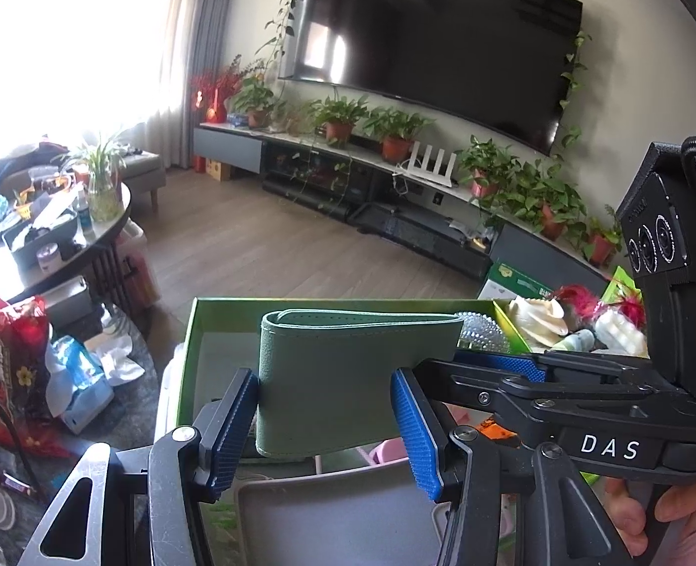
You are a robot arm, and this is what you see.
What distance separates the green fold-over wallet from the camera, in m? Digits only.
=> 0.12
Do you see a green-rimmed box anywhere? (Y/N)
=> Y.
